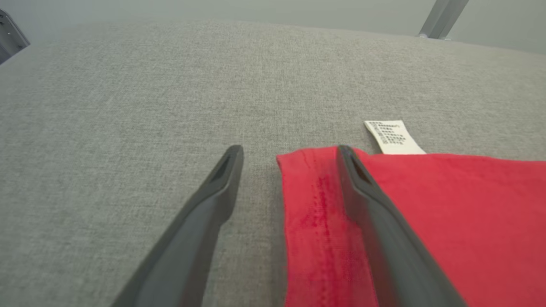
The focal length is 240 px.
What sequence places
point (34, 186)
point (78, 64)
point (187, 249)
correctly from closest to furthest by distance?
point (187, 249)
point (34, 186)
point (78, 64)

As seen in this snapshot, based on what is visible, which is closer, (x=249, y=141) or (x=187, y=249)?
(x=187, y=249)

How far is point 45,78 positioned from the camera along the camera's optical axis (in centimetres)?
16.9

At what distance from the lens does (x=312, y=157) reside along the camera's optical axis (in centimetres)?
12.3

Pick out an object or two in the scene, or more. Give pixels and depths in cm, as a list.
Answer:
- hem (303,200): 10.9 cm

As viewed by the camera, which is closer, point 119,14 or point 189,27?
point 189,27

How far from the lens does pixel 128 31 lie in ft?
0.695

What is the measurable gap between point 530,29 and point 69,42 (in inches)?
33.54

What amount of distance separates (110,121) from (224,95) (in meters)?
0.071

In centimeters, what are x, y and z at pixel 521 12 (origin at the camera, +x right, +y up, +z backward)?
(55.0, 31.0, -45.3)

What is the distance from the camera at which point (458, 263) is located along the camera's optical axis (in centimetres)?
9.8

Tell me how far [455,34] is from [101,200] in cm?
70.6

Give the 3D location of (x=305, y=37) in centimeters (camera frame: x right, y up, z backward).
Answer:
(3.0, 10.9, -21.2)

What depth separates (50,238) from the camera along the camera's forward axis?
10.2cm

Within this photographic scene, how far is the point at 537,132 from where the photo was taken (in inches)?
5.92

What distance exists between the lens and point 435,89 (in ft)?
0.567

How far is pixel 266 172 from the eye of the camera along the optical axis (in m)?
0.123

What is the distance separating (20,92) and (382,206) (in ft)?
0.788
